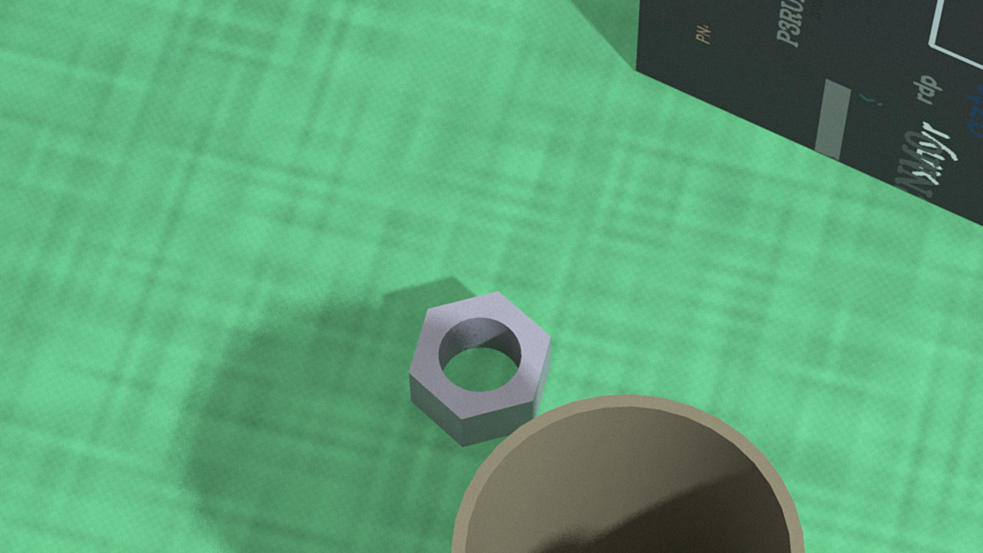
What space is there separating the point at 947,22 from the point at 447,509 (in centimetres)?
17.3

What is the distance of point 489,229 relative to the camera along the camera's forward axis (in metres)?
0.808

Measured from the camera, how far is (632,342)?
31.17 inches

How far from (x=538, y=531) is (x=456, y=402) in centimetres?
6.4

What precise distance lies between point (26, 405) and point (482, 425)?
118mm

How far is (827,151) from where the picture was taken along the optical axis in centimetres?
81.4

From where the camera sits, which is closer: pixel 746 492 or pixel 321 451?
pixel 746 492

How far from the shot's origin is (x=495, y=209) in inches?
31.91

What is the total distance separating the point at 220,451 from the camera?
0.779 m

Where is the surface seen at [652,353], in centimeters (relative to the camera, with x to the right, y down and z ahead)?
(4.1, 2.0, 79.0)

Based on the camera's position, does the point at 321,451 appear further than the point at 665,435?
Yes

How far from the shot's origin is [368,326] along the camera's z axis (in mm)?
795

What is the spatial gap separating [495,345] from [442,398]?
1.15 inches

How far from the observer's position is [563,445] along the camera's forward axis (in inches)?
27.11

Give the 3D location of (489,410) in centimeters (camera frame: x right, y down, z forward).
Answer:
(-0.1, 3.3, 76.4)

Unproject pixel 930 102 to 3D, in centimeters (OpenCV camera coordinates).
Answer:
(11.0, -4.4, 76.9)

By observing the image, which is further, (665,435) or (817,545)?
(817,545)

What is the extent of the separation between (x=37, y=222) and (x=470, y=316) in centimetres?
12.1

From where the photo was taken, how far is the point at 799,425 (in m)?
0.780

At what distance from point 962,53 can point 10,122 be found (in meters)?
0.256

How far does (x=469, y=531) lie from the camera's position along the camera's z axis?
2.196 ft
